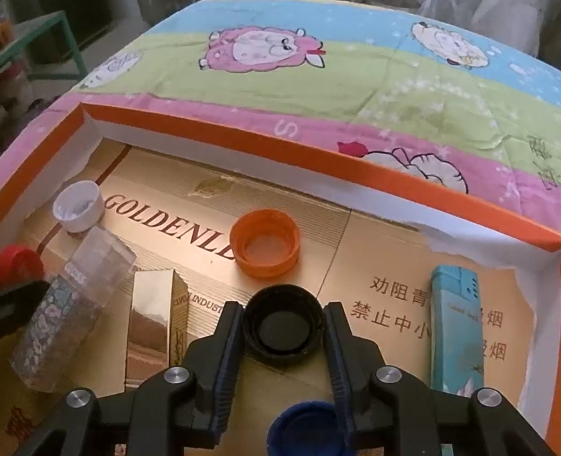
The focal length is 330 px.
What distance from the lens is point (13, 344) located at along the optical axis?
0.398ft

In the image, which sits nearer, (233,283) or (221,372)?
(221,372)

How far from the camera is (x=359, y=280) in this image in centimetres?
13.9

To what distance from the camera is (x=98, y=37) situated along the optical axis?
6.430ft

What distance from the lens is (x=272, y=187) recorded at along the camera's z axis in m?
0.170

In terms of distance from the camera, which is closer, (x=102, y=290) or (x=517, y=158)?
(x=102, y=290)

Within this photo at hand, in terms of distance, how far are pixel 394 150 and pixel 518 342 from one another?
12.8 centimetres

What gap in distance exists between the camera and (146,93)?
0.241 metres

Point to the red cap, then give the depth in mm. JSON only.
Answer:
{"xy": [19, 263], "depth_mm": 129}

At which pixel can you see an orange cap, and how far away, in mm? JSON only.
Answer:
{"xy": [265, 243], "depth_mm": 149}

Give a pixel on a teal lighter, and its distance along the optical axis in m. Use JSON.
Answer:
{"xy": [457, 331], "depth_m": 0.111}

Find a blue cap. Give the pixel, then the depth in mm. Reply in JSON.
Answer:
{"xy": [311, 441], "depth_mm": 95}

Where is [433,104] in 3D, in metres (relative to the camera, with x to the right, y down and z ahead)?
(0.112, -0.091, 0.215)

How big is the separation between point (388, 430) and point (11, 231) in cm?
21.9

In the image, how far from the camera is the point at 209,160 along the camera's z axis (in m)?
0.176

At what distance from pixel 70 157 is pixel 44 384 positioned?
0.148 meters

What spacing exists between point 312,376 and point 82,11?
9.061ft

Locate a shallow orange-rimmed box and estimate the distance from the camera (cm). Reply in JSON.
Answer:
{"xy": [346, 164], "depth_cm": 14.2}

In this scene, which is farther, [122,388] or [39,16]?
[39,16]

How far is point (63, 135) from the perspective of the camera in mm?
179

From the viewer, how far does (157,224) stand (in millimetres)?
161

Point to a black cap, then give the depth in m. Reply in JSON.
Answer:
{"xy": [283, 329], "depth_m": 0.121}

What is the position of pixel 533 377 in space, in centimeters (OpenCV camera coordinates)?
(10.8, 6.4, 10.1)
